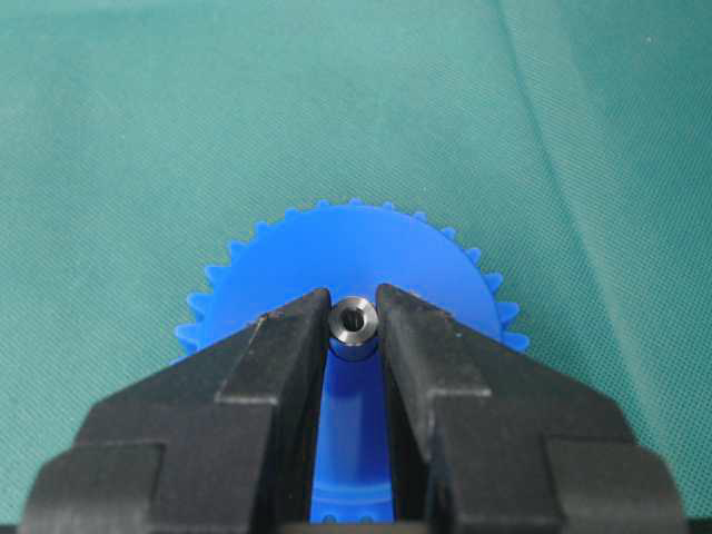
Pixel [543, 61] or pixel [70, 417]: which one is farther away from the camera?
Answer:
pixel [543, 61]
Depth estimate for the shaft seen at [354, 322], please. Use cm. Number only.
Answer:
16.4
Distance from the shaft seen at [354, 322] to pixel [289, 130]? Use cm. Number only.
Answer:
10.4
Say the depth of pixel [111, 307]. Use cm. Number only.
Answer:
22.3
I want to know how far pixel [606, 125] is from the camera. Use cm. Number only.
Answer:
24.3
What distance is pixel [289, 130] from the camera at? Use cm. Number only.
Answer:
24.7
Along the viewing direction, how far away is pixel [490, 104]? Use cm. Number only.
Answer:
24.8
What's the camera's distance to pixel [495, 96]? Use cm. Number only.
Answer:
24.9
